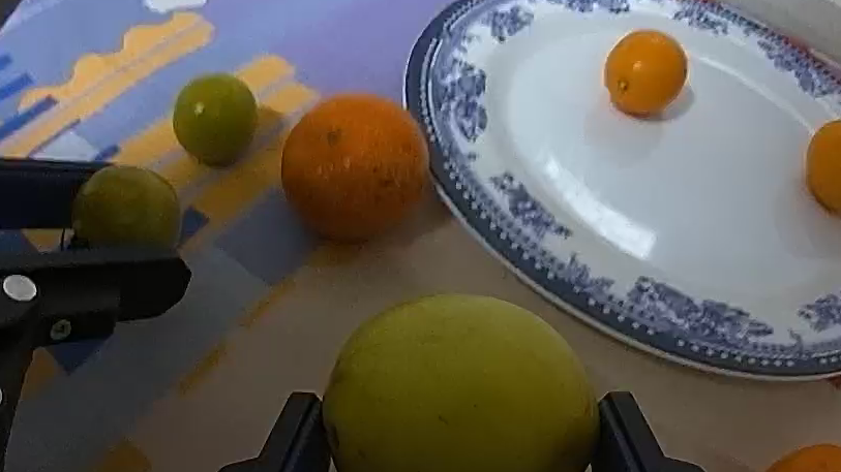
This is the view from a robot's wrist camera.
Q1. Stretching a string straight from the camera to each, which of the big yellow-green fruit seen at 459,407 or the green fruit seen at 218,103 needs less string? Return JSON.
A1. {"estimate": "the big yellow-green fruit"}

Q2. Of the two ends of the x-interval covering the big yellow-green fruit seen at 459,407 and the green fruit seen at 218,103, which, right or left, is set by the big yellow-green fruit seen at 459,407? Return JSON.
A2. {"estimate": "right"}

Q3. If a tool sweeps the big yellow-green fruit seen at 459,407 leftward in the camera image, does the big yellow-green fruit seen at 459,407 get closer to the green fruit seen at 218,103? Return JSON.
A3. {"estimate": "yes"}

